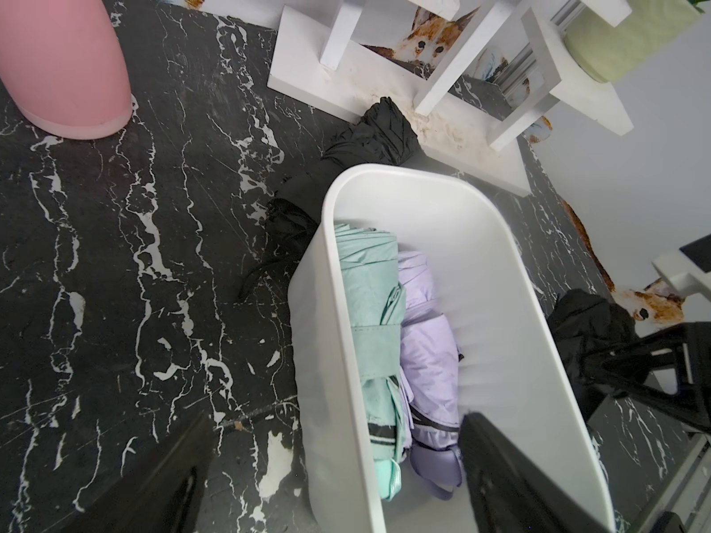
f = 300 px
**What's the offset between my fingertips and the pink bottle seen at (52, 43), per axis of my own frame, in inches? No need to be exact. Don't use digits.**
left seven inches, up five inches, forward seven inches

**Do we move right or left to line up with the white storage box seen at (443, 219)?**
right

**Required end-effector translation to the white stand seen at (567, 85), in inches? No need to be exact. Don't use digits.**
right eleven inches, up four inches, forward thirteen inches

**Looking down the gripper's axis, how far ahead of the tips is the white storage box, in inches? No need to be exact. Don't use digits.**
seven inches

